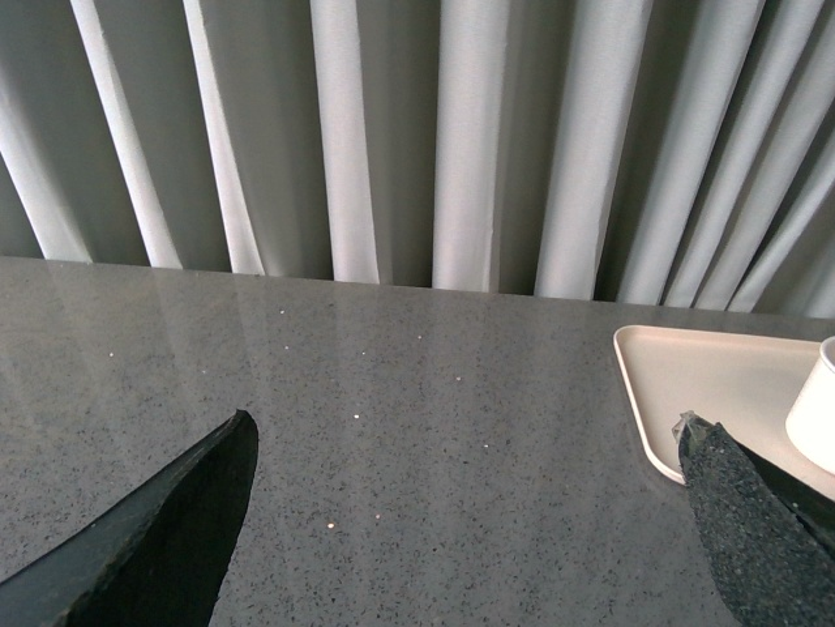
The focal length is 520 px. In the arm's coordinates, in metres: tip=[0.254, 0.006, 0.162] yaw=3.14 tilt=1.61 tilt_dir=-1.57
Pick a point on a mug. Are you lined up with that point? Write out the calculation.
Mug: at (816, 405)
Spot straight below the gripper: below the image
Error right in the image ~ 0.302 m
Error up in the image ~ 0.237 m
Image right, in the arm's axes = (cos(yaw), sin(yaw)) = (cos(3.14), sin(3.14)) = (-1.000, 0.002)
Image up, in the arm's axes = (-sin(yaw), cos(yaw)) = (-0.002, -1.000)
Move = error right * image right + error up * image up = 0.302 * (-1.000, 0.002) + 0.237 * (-0.002, -1.000) = (-0.302, -0.236) m
New position = tip + move = (0.254, 0.006) + (-0.302, -0.236) = (-0.048, -0.230) m
Distance to move = sqrt((-0.302)**2 + (-0.236)**2) = 0.383 m
Lined up (within 0.02 m)? 0.383 >= 0.02, so no
